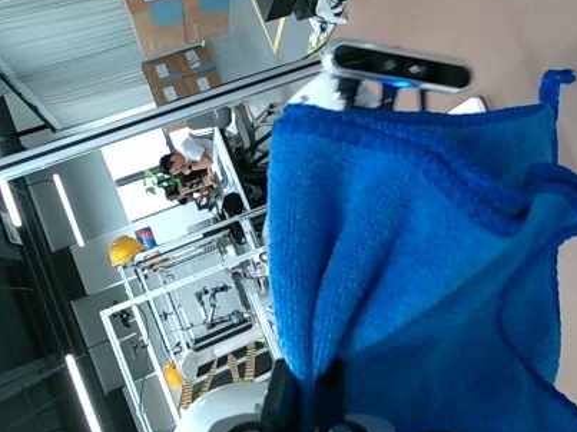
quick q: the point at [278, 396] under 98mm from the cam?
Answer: Nope.
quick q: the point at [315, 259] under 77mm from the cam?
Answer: Nope.
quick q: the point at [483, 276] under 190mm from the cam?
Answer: Yep.
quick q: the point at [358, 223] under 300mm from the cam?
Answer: Yep.
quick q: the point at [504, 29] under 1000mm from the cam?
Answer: Yep.
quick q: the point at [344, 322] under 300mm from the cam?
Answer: Yep.
